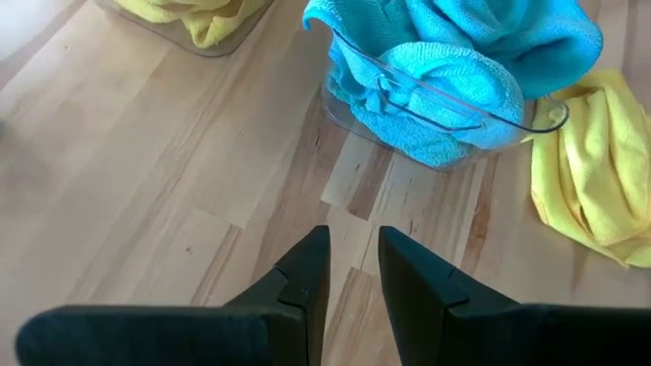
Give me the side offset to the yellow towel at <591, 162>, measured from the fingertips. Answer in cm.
22.6 to the right
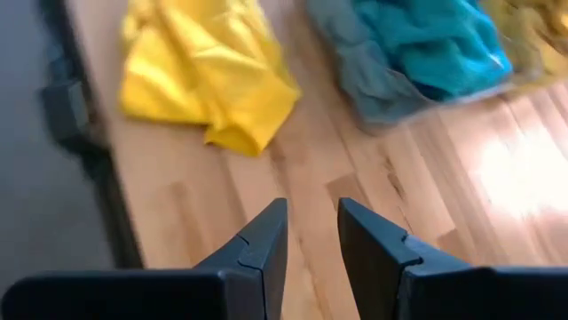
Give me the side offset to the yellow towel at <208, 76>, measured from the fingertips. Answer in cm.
8.6 to the left
